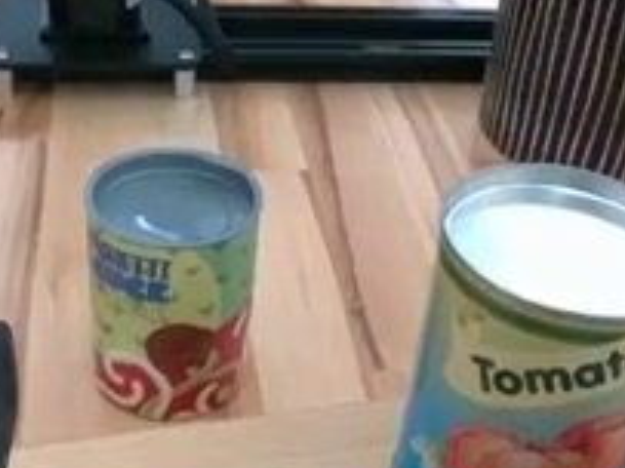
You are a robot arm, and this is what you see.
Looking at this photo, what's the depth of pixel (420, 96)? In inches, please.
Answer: 24.1in
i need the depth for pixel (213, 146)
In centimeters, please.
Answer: 54.8cm
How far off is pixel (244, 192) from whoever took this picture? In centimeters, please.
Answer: 37.0cm
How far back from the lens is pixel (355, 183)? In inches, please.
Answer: 20.8in
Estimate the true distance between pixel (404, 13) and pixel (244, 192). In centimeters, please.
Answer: 34.3cm
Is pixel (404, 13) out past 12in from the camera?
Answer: yes
